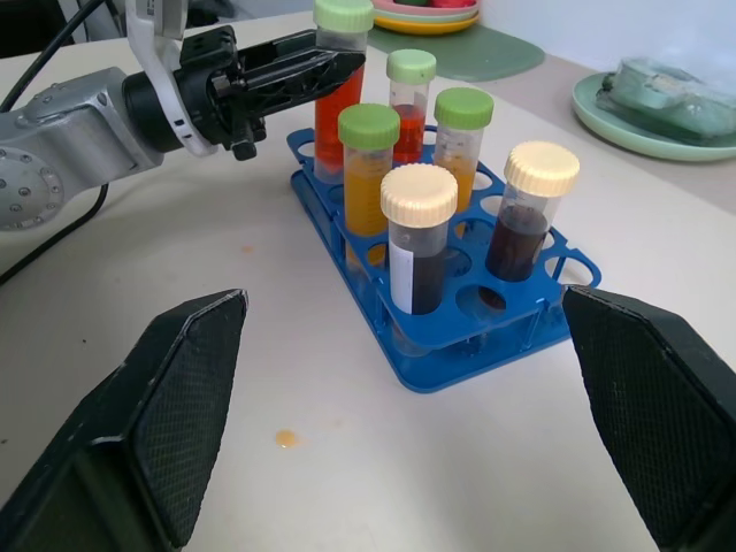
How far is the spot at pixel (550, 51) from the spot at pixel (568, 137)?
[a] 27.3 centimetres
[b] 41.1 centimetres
a
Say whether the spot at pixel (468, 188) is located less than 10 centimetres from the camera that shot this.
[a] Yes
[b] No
b
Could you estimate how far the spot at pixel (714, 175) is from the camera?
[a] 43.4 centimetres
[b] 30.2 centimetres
a
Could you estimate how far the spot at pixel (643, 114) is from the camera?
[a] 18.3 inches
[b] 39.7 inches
a
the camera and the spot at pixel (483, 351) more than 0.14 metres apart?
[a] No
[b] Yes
b
